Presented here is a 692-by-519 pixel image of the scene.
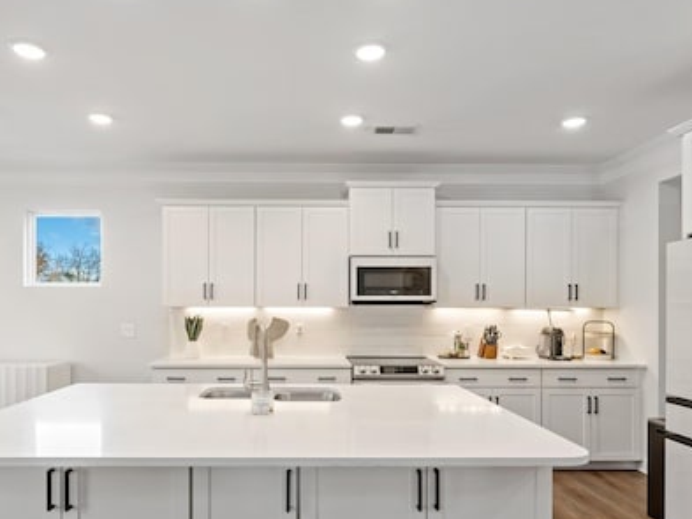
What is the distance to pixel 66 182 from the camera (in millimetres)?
5334

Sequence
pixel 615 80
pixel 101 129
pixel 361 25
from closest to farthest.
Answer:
pixel 361 25, pixel 615 80, pixel 101 129

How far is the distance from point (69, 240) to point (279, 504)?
172 inches

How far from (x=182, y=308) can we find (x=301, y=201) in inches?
58.8

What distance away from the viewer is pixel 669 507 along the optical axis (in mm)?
3435

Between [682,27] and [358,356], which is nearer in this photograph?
[682,27]

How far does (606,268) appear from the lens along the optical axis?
535cm

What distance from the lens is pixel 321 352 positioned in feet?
17.7

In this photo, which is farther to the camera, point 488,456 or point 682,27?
point 682,27

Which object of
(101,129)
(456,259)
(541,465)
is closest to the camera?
(541,465)

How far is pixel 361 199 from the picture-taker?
5109 mm

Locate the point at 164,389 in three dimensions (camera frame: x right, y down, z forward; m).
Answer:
(-0.98, 0.70, 3.02)

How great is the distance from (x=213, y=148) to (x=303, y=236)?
3.50 ft

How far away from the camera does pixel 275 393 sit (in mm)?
3013

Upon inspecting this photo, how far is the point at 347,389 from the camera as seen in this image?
3181 mm

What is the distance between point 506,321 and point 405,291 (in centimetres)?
115

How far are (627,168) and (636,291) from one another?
1080mm

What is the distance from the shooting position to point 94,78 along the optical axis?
333 centimetres

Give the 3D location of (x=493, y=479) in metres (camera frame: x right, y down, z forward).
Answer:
(0.52, 0.78, 2.03)

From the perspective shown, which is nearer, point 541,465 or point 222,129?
point 541,465

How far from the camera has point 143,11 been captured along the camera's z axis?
2.59m

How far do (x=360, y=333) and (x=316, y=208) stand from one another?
4.10ft

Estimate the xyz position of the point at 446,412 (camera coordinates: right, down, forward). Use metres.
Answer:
(0.44, 0.68, 2.54)
